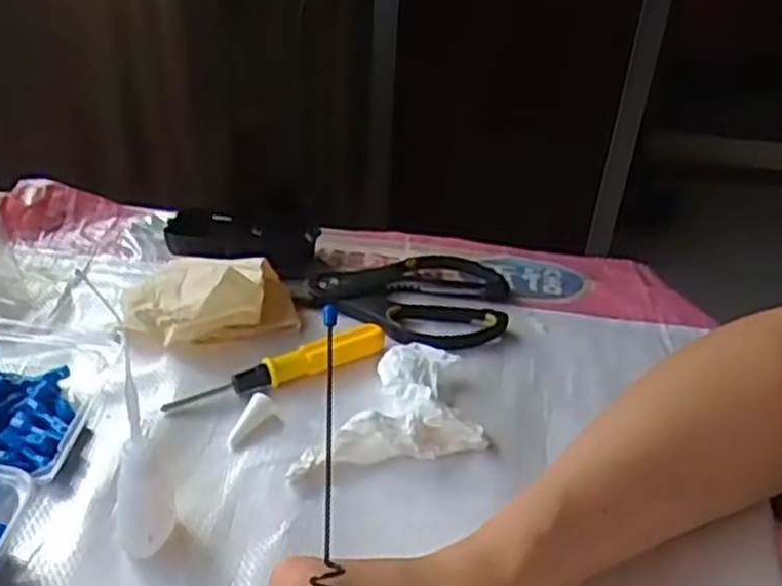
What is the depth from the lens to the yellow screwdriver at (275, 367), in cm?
48.7
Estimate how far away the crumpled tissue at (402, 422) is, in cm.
45.5
